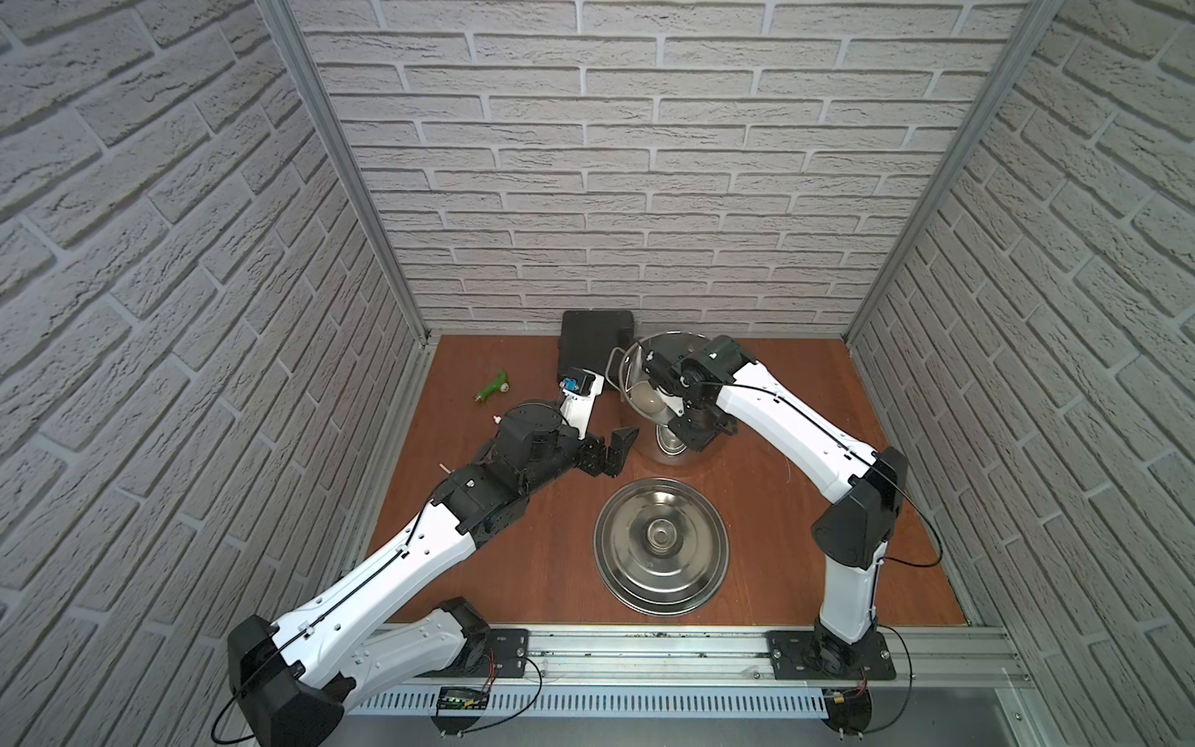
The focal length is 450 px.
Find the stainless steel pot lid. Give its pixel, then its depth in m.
(662, 544), 0.858 m
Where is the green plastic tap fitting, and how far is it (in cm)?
(500, 383), 110.7 cm
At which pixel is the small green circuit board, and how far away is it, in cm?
(446, 696), 73.6 cm
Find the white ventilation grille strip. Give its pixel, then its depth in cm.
(401, 701), 71.5 cm
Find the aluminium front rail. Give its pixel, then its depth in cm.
(668, 657), 76.7 cm
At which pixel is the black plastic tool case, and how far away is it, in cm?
(587, 339), 115.3 cm
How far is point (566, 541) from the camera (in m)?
0.880
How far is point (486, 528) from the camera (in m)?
0.500
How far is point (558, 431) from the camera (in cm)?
52.3
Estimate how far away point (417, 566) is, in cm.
44.9
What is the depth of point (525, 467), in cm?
53.1
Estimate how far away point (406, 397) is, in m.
1.140
